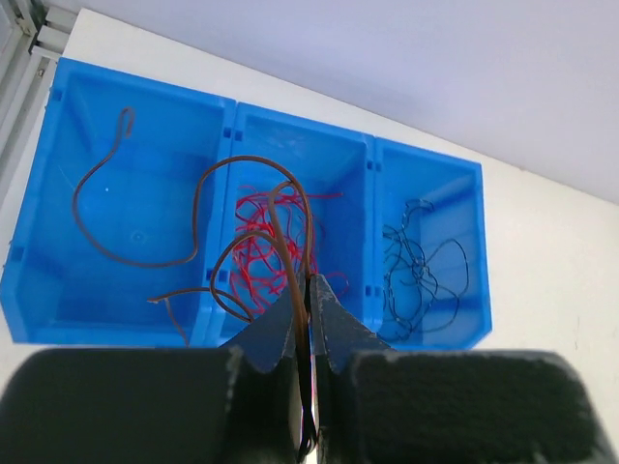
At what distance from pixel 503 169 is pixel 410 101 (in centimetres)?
23.2

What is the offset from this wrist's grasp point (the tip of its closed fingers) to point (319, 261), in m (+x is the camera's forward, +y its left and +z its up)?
(0.331, -0.015, -0.007)

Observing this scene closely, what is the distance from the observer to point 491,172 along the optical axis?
0.628 metres

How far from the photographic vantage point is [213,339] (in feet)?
1.137

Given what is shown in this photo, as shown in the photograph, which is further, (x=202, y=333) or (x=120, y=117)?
(x=120, y=117)

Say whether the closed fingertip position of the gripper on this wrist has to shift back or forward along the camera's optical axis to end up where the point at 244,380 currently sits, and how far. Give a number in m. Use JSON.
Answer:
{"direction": "back", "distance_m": 0.112}

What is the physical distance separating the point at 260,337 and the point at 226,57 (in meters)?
0.501

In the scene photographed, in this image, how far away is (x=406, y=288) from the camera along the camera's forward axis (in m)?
0.517

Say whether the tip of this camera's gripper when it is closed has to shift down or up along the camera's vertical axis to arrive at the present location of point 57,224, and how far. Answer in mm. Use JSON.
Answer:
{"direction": "up", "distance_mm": 33}

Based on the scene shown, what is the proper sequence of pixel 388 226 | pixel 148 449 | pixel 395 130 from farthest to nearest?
pixel 395 130 > pixel 388 226 > pixel 148 449

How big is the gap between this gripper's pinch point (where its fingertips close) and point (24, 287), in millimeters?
265

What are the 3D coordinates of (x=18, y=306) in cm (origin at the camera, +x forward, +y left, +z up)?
(28.7, 22.3, -4.9)

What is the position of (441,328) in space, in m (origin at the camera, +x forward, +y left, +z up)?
(0.475, -0.168, -0.108)

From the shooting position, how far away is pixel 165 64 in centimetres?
46.7

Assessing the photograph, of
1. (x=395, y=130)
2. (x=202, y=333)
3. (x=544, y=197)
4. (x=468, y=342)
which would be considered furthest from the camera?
(x=544, y=197)

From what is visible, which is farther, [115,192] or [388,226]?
[388,226]

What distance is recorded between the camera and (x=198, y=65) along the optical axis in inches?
19.00

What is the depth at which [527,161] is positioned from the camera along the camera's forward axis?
637mm

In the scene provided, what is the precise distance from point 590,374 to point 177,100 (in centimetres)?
72.7

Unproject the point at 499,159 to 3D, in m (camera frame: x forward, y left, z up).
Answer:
(0.639, -0.328, 0.143)

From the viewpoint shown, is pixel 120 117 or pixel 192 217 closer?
pixel 120 117

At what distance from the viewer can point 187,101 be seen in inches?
13.88

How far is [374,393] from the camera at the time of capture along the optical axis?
0.030 metres

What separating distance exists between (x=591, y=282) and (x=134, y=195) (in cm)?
74.7

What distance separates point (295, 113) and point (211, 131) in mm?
159

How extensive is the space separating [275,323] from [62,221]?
13.60 inches

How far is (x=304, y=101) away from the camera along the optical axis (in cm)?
52.6
